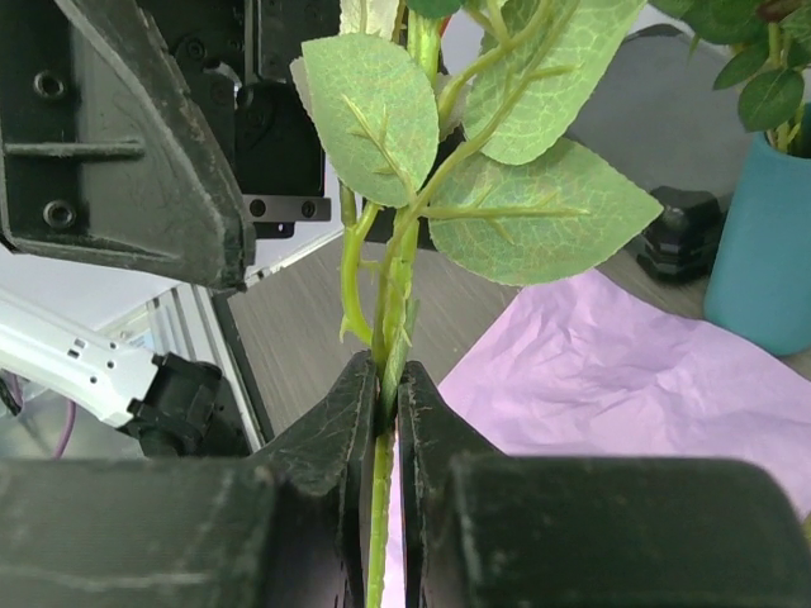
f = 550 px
Q1. What gripper opening do I need for the leaf at pixel (370, 91) in inches? Round it. Leave out the unit.
A1. 1

Q2. From where this photo was taken, how far away is the leaf at pixel (370, 91) in inches? Round it. Leave out the unit.
A2. 4

Q3. what is distance between the tall teal-blue cylindrical vase at pixel (800, 202) and the leaf at pixel (370, 91)
Use inches. Round it. Leave out the unit.
A3. 15

